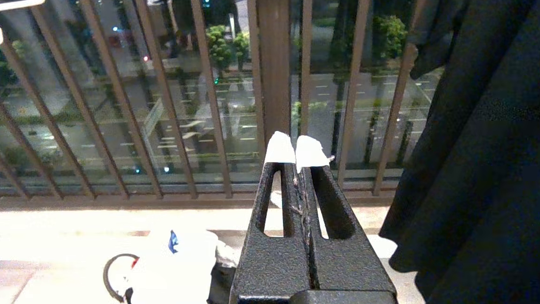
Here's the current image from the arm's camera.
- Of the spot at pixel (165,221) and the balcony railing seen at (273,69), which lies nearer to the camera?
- the balcony railing seen at (273,69)
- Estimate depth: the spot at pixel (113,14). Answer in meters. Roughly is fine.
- about 0.70m
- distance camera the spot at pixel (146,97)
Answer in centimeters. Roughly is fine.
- about 84cm
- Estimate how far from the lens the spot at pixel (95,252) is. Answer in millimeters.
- about 1186mm
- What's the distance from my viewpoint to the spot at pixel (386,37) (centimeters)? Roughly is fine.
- about 70cm
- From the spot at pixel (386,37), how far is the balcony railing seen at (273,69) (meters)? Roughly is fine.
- about 0.27m
